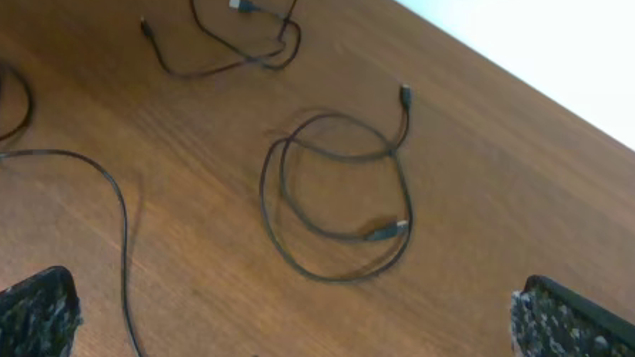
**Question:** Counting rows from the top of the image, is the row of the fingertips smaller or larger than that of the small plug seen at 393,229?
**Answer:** Larger

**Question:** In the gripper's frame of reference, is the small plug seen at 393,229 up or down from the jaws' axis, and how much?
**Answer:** Down by 8.7 in

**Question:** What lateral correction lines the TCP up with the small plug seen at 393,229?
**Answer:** Right by 3.4 in

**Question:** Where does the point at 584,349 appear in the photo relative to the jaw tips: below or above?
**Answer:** Below

